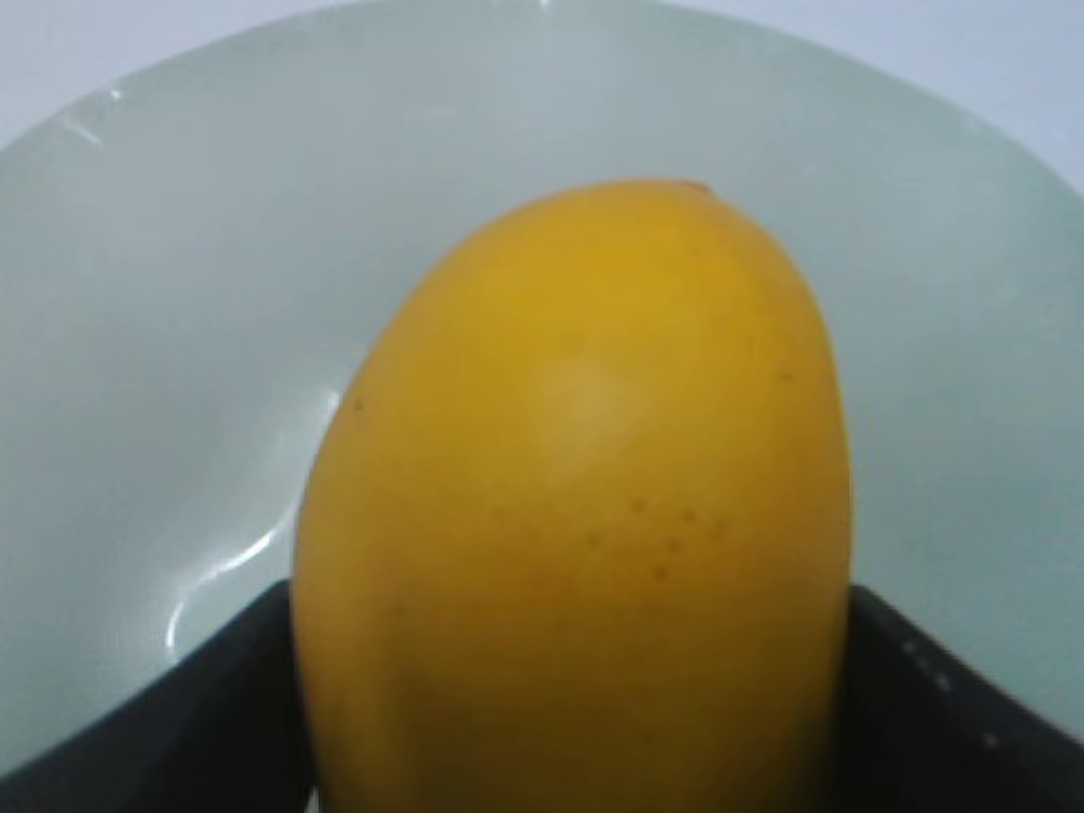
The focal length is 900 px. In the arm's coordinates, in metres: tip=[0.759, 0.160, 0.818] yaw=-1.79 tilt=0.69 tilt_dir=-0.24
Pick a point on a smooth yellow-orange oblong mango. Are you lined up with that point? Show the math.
Smooth yellow-orange oblong mango: pixel (575, 531)
Where the gripper would land, going straight down: (564, 644)
Error right in the picture ≈ -0.001 m
Error up in the picture ≈ 0.007 m
Picture right, in the arm's axes = (cos(yaw), sin(yaw)) = (cos(-1.79), sin(-1.79)) = (-0.217, -0.976)
Picture up, in the arm's axes = (-sin(yaw), cos(yaw)) = (0.976, -0.217)
Move = error right × picture right + error up × picture up = -0.001 × (-0.217, -0.976) + 0.007 × (0.976, -0.217) = (0.007, -0.001) m
New position = tip + move = (0.759, 0.160) + (0.007, -0.001) = (0.766, 0.159) m
Distance to move = √(0.007² + (-0.001)²) = 0.007 m
Lined up (within 0.02 m)? 0.007 < 0.02, so yes
